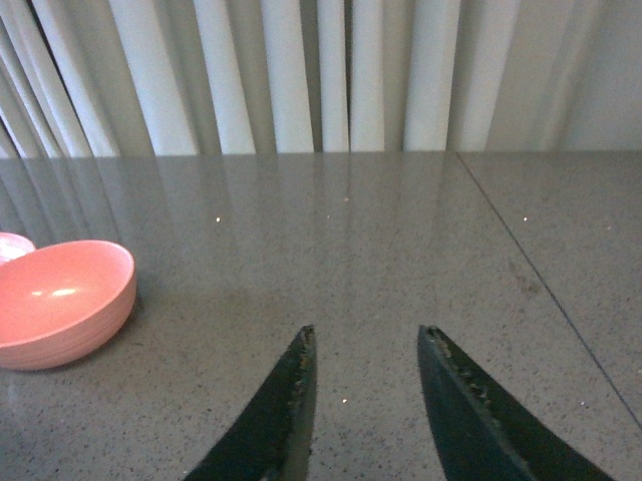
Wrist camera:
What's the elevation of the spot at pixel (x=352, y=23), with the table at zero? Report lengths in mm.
around 204 mm
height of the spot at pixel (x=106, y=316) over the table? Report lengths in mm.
around 42 mm
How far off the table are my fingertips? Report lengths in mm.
around 176 mm
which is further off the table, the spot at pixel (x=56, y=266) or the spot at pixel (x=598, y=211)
the spot at pixel (x=56, y=266)
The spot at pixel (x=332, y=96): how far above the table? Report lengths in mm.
around 101 mm
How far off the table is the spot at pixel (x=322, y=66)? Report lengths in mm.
around 146 mm
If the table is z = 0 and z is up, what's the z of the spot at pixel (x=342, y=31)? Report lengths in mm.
around 195 mm
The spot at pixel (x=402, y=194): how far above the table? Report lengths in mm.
around 0 mm
